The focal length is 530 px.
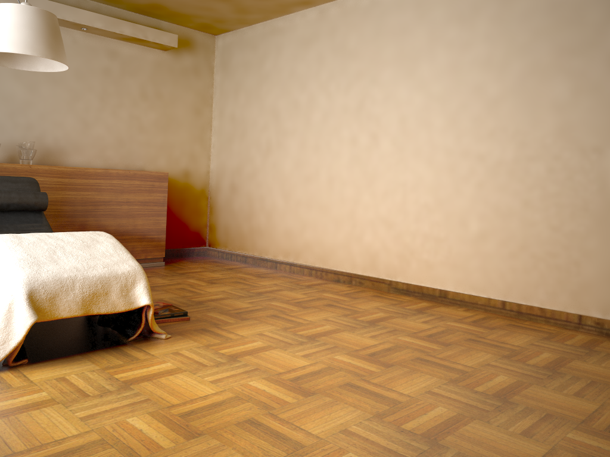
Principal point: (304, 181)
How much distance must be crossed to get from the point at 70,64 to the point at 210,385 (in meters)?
3.75

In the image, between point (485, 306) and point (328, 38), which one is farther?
point (328, 38)

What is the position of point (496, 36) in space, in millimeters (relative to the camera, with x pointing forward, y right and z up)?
(3615, 1316, 999)

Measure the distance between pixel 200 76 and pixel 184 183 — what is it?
3.92 feet

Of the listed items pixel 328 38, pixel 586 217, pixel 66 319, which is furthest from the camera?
pixel 328 38

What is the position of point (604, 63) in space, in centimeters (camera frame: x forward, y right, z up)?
(313, 179, 70)

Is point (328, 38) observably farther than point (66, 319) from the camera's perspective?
Yes

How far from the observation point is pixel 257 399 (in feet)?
6.43

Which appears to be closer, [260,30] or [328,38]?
[328,38]

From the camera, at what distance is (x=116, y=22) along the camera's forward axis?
15.9 ft

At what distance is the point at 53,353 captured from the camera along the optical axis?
2.38 m

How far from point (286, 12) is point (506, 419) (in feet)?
13.5

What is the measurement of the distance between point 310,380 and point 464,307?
1879mm

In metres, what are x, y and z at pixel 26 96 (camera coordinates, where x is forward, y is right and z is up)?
(4.54, -2.40, 0.74)

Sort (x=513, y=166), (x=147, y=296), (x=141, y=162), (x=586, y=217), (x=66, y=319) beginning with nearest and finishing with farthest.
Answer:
1. (x=147, y=296)
2. (x=66, y=319)
3. (x=586, y=217)
4. (x=513, y=166)
5. (x=141, y=162)

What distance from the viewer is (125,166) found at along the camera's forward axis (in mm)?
5198

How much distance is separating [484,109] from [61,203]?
11.1 feet

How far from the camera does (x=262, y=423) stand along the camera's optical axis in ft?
5.79

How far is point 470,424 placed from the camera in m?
1.82

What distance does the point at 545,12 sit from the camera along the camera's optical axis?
3391mm

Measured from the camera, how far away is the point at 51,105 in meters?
4.69

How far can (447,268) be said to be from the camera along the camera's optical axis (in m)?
3.81

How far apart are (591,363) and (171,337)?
2.08 meters
